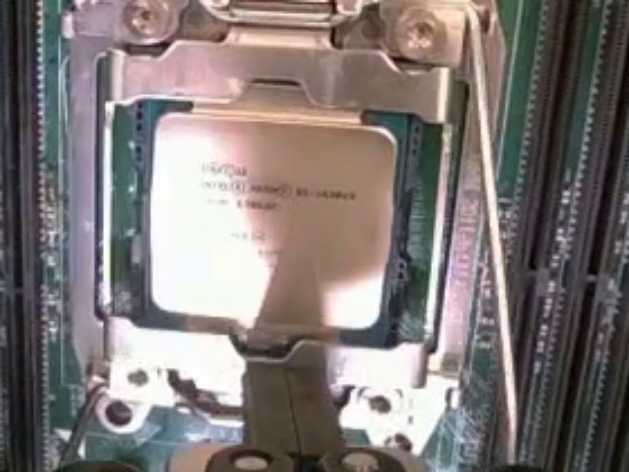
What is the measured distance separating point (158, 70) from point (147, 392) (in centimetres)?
6.4

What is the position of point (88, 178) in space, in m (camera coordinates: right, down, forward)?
(-0.041, -0.010, 0.159)

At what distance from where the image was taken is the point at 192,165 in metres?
0.153

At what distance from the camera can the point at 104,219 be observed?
6.31 inches

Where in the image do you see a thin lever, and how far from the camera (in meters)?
(493, 248), 0.163 meters

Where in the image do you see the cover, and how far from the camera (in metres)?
(268, 30), 0.146 metres

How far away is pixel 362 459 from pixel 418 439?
0.064 metres

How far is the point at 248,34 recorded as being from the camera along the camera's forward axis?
14.6cm

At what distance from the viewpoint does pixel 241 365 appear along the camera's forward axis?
169mm

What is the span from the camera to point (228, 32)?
148 millimetres

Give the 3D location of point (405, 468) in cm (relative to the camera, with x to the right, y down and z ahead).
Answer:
(1.2, 3.0, 12.3)

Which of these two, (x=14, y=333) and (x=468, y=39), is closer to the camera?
(x=468, y=39)

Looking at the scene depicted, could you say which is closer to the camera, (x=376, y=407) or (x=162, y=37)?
(x=162, y=37)

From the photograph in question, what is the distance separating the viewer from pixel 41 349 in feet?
0.580

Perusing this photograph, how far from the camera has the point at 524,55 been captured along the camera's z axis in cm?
15.2

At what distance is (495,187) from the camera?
15.9cm

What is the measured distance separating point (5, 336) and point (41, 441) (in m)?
0.025

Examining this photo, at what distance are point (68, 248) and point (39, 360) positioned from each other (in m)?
0.026

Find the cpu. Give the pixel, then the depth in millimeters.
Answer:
(268, 216), 156 millimeters
